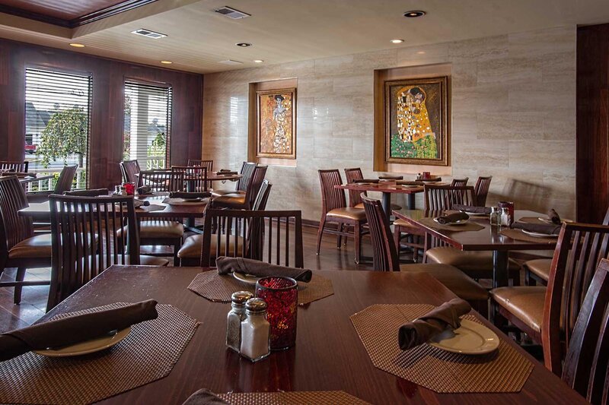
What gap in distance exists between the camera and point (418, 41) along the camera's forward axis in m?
5.87

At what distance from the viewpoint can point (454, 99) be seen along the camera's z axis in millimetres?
5883

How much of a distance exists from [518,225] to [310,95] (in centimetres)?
516

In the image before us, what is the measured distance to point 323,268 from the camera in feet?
15.5

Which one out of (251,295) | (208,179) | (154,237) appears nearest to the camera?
(251,295)

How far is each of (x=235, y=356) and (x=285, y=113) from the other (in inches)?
276

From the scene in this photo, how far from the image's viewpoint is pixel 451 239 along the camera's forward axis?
2316 millimetres

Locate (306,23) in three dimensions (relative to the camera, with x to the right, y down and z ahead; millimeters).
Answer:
(20, -1935, 5102)

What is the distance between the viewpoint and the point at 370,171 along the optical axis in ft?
21.9

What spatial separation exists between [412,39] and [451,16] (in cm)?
102

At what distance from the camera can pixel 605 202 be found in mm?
5094

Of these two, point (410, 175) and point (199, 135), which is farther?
point (199, 135)

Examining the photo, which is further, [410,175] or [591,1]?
[410,175]

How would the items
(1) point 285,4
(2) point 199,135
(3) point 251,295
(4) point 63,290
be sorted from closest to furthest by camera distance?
(3) point 251,295 < (4) point 63,290 < (1) point 285,4 < (2) point 199,135

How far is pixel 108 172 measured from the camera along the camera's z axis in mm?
7477

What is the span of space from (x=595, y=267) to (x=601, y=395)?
850mm

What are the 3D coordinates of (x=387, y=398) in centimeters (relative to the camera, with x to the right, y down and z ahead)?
(15, 35, 83)

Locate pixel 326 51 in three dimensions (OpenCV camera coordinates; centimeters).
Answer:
(31, -210, 657)

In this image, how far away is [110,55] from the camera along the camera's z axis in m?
7.16

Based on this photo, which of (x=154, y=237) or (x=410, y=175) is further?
(x=410, y=175)

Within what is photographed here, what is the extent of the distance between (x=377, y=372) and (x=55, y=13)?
6.27 metres

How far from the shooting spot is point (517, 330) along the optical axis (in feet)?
8.89

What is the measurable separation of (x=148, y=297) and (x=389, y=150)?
5645 millimetres
